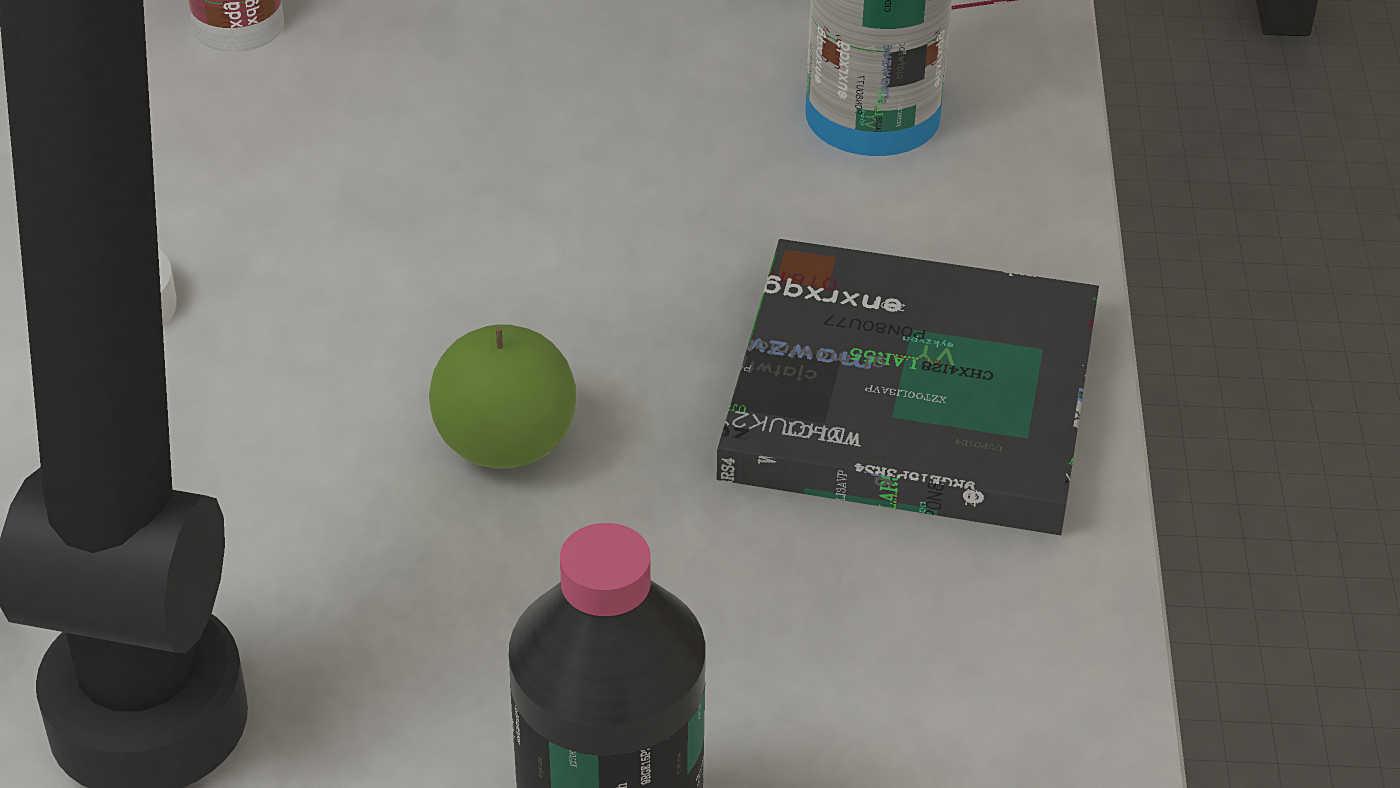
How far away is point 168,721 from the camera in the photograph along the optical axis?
93.3 cm

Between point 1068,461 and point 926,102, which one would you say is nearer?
point 1068,461

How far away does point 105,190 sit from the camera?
0.81 metres

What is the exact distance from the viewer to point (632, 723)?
2.762 feet

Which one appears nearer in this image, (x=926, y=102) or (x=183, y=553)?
(x=183, y=553)

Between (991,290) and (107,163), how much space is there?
1.502 ft

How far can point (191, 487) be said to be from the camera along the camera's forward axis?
1.07m

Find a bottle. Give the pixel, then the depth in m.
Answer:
(607, 674), 0.838 m

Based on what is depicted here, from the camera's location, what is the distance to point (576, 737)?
2.779 feet

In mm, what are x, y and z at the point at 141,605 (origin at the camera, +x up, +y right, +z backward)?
(-74, -195, -881)

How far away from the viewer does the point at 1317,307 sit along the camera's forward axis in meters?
2.31

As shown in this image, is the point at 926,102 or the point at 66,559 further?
the point at 926,102

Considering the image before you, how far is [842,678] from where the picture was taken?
1.00 metres

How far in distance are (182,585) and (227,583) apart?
0.14 metres

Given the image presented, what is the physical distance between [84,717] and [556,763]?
0.19 meters

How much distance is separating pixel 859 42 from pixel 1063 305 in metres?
0.17

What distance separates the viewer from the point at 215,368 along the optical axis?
112.0 centimetres

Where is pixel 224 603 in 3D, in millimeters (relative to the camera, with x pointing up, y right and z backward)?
(-85, -193, -1021)
